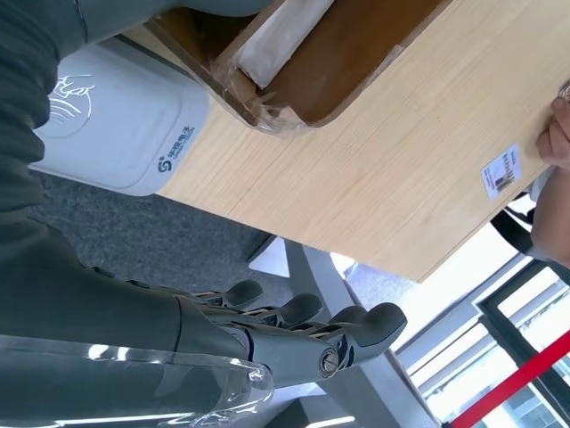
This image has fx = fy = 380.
depth at pixel (86, 102): 20.2 cm
farthest of the white card reader @ (116, 120) and the small printed label @ (504, 170): The small printed label
pixel (117, 204) range from camera: 117.1 cm
far object pixel (382, 149) vs pixel (565, 123): Pixel (565, 123)
pixel (558, 61) vs pixel (404, 352) nearer camera: Pixel (558, 61)
pixel (101, 136) z-depth: 21.6 cm
